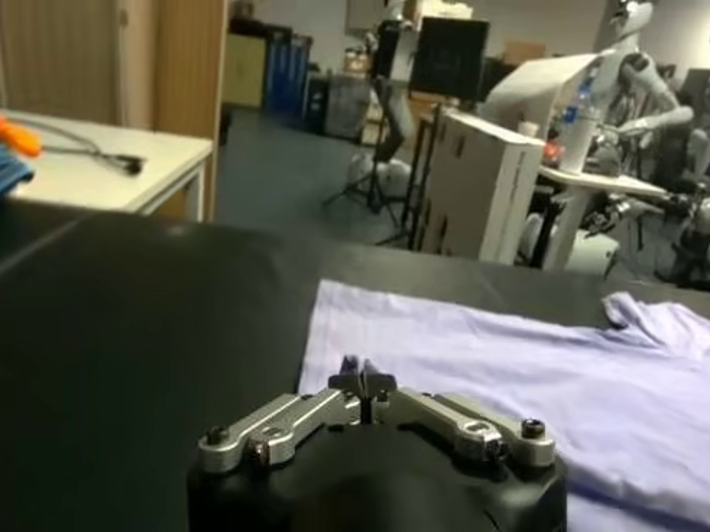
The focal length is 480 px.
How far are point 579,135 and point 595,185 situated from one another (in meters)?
0.157

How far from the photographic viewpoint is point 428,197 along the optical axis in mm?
1986

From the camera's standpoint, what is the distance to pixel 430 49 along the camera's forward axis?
83.38 inches

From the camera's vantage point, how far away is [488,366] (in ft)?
1.386

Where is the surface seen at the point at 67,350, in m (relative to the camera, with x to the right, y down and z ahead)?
(-0.221, 0.065, 0.355)

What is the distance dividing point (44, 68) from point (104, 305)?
1.734m

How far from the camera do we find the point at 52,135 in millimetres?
938

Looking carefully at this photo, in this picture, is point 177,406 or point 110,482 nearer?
point 110,482

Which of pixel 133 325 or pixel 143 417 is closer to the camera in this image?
pixel 143 417

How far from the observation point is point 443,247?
5.737 feet

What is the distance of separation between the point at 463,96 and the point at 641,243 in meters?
2.432

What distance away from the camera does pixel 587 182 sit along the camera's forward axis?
1.381 meters

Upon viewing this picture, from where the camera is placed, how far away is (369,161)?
4.021 metres

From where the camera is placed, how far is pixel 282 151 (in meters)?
4.983

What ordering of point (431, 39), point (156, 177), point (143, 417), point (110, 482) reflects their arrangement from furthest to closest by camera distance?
point (431, 39), point (156, 177), point (143, 417), point (110, 482)

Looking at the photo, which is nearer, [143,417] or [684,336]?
[143,417]

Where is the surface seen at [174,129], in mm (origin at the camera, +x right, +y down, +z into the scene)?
(-816, -616, 2116)

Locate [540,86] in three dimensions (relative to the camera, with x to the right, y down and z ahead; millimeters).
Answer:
(953, -927, 2463)

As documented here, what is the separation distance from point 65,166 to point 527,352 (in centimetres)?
76.1

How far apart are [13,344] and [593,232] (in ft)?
7.817

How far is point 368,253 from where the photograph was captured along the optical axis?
627 mm

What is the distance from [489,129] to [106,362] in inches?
53.64

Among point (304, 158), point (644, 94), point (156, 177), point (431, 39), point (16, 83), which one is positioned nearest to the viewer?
point (156, 177)
